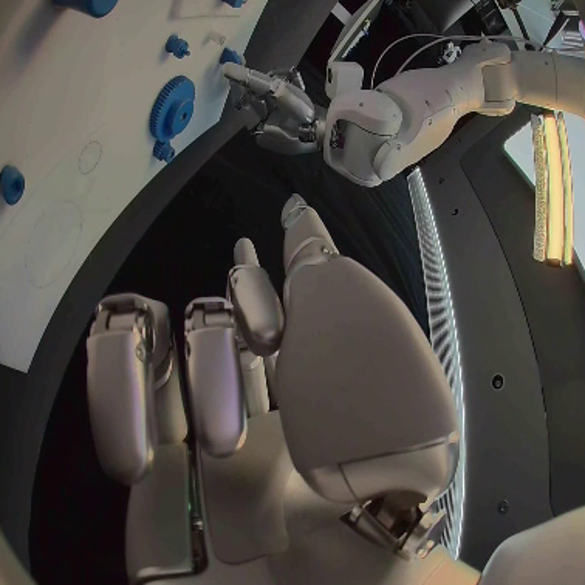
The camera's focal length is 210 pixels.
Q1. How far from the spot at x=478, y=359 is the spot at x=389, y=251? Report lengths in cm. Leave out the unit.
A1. 89.6

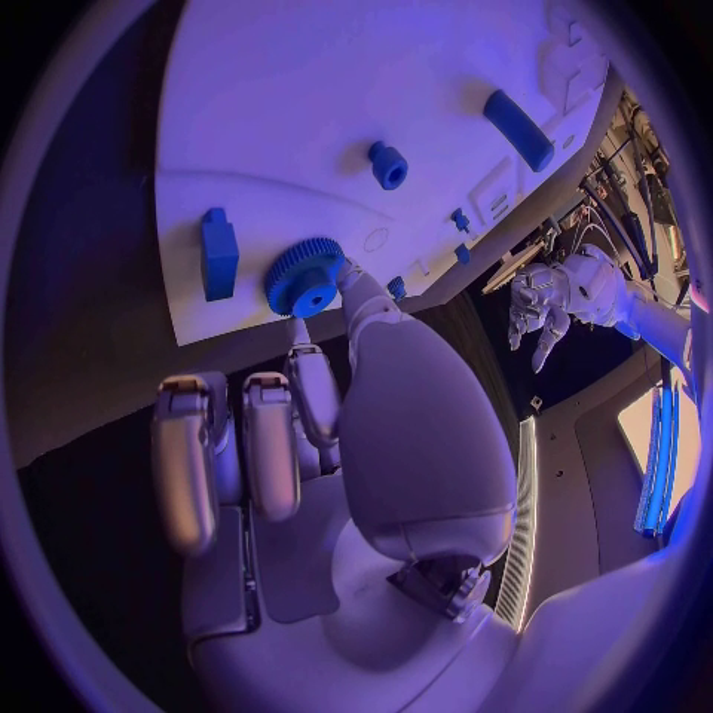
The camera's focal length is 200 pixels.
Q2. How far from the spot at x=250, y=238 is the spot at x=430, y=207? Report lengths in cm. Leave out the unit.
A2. 14.0

